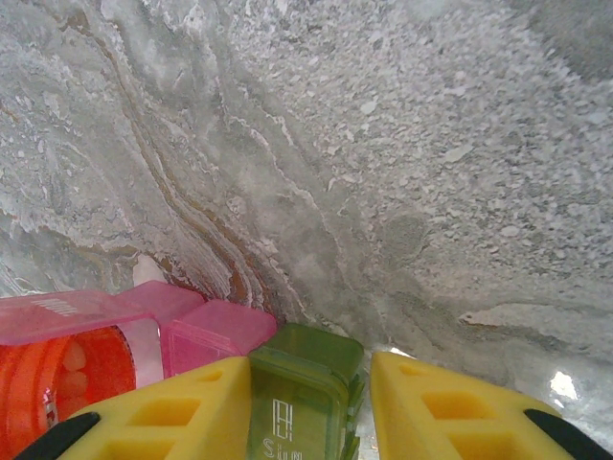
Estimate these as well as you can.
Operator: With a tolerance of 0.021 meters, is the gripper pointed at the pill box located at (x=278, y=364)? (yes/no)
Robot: yes
